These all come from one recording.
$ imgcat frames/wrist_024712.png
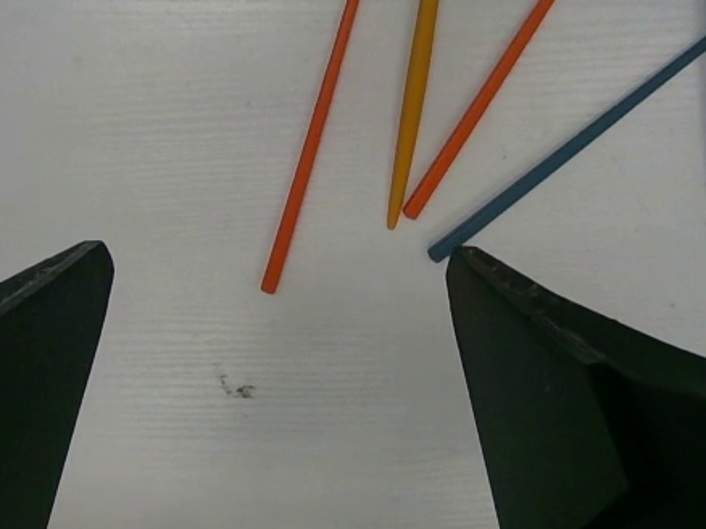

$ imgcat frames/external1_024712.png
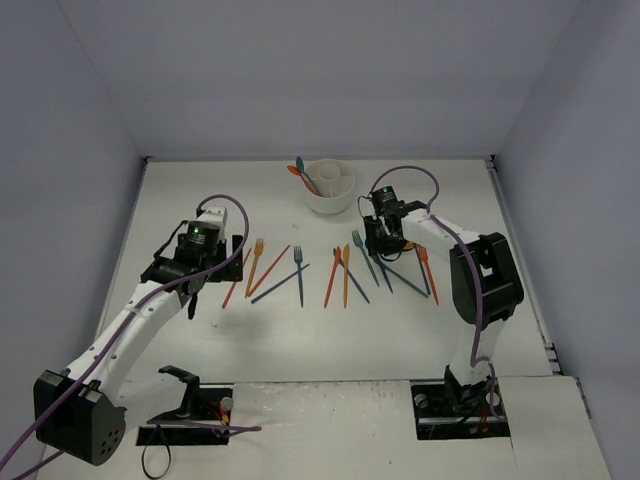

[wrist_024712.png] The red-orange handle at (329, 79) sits five inches from the gripper's fingertips.
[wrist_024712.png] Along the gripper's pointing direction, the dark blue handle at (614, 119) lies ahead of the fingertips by four inches.
